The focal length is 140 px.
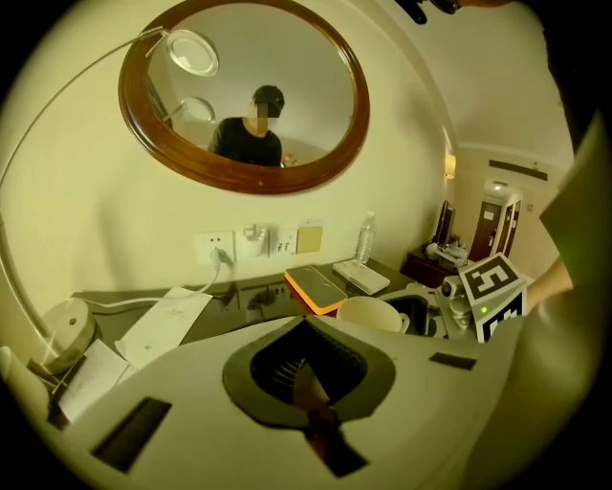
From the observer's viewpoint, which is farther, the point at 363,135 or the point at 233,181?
the point at 363,135

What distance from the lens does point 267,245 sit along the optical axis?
1.340 feet

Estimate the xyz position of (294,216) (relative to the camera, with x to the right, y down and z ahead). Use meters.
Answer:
(-0.023, -0.081, 0.431)

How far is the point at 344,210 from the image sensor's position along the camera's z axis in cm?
53.1

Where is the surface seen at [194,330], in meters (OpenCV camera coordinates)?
(-0.196, 0.161, 0.206)

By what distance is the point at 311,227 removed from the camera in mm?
475

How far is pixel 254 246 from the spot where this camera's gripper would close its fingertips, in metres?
0.253

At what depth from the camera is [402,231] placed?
0.889m

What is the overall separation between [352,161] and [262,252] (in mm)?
457

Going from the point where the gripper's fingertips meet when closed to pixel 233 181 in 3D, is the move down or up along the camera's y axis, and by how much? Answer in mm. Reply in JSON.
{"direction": "up", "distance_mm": 193}

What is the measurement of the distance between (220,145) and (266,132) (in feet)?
0.390

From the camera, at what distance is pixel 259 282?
1.308 feet

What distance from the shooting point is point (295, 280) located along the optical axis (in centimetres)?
38.6

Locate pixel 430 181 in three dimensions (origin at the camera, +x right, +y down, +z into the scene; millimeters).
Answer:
(1237, -594, 1047)

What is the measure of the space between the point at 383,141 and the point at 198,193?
0.771m

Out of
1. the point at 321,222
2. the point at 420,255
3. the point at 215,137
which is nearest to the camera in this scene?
the point at 215,137

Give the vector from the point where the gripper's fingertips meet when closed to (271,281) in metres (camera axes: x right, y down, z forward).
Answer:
(-0.097, 0.059, 0.300)

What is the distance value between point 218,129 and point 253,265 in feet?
1.196

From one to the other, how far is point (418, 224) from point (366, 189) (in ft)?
2.986

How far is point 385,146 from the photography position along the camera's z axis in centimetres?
56.1

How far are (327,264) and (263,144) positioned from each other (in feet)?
1.480

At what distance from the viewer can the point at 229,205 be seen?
330 millimetres

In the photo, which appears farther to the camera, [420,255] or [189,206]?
[420,255]

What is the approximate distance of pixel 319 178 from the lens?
40.7 cm

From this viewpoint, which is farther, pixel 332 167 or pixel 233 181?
pixel 332 167

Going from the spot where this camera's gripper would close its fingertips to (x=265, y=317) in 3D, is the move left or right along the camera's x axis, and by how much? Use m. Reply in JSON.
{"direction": "left", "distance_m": 0.083}

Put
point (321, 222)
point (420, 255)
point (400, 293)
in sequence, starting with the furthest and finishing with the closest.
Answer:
1. point (420, 255)
2. point (321, 222)
3. point (400, 293)
